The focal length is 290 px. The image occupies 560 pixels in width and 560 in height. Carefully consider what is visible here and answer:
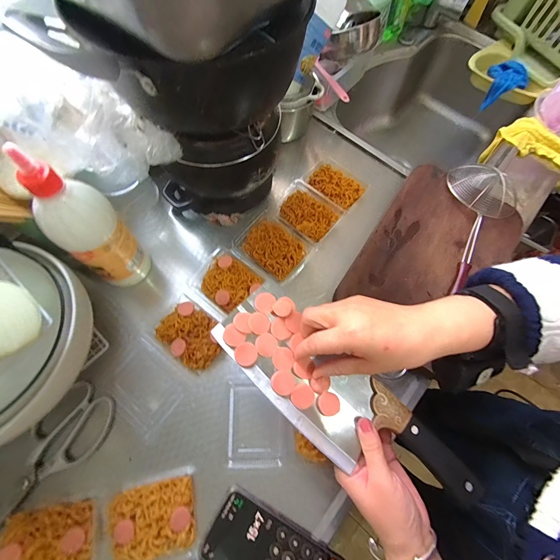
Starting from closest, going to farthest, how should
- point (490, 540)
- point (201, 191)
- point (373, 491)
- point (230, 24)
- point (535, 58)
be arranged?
point (230, 24), point (373, 491), point (490, 540), point (201, 191), point (535, 58)

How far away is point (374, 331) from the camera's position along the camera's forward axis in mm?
229

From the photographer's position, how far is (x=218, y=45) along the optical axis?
23.9cm

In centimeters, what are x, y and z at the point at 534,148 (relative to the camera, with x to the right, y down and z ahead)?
(54.3, -28.1, 61.3)

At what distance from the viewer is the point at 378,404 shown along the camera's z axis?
0.286 m

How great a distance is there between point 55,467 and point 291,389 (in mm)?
324

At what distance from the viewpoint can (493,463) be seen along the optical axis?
368 mm

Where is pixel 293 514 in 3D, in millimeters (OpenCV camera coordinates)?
(22, 378, 462)

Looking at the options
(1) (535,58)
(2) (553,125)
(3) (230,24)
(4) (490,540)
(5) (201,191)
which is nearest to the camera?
(3) (230,24)

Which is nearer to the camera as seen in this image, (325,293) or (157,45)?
(157,45)

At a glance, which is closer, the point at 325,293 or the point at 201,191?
the point at 201,191

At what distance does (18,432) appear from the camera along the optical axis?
1.049 ft

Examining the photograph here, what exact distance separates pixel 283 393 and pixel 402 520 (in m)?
0.138

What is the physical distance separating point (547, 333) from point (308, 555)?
35.0 cm

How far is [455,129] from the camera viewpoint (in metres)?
0.899

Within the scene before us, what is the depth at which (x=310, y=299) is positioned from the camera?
34.06 inches

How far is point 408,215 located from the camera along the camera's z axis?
0.502m

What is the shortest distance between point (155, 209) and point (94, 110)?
8.09 inches

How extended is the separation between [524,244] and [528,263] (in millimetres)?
1044

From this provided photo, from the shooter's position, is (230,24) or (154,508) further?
(154,508)

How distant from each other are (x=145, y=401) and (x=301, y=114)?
0.583 metres

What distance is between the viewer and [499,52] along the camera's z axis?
29.05 inches

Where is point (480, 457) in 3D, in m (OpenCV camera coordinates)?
(0.275, 0.244, 0.393)
